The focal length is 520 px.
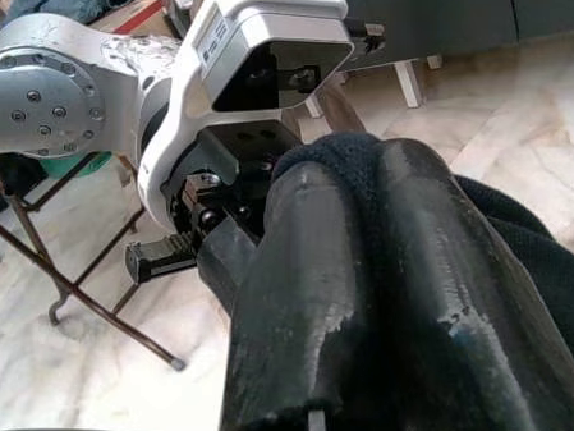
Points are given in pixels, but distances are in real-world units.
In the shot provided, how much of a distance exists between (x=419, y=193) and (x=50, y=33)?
0.203 meters

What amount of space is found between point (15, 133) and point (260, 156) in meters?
0.124

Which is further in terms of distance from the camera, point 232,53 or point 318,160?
point 232,53

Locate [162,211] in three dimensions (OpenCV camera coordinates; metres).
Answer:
(-0.046, -0.002, 0.195)

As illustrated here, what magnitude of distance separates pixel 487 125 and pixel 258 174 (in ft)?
4.276

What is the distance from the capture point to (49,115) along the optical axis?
0.732 ft

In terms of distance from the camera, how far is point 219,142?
167mm

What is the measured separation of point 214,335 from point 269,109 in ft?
3.807

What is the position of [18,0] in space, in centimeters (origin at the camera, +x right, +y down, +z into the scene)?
(-60.1, -48.2, 116.1)

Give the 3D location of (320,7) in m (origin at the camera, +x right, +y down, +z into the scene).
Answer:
(0.010, -0.060, 0.145)

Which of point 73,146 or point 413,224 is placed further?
point 73,146

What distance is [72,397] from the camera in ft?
4.419

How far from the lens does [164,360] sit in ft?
4.068

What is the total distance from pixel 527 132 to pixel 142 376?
111.4 cm

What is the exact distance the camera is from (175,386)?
1.216 metres

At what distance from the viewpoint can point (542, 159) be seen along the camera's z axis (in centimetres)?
115.8

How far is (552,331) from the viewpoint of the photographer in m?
0.064

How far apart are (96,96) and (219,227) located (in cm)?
10.2

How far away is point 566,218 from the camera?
101.5 cm

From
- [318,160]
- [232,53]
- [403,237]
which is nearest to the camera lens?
[403,237]

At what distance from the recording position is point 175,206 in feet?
0.595

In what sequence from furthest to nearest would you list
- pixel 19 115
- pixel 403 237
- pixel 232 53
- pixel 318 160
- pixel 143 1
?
pixel 143 1
pixel 19 115
pixel 232 53
pixel 318 160
pixel 403 237

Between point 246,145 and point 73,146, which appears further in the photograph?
point 73,146
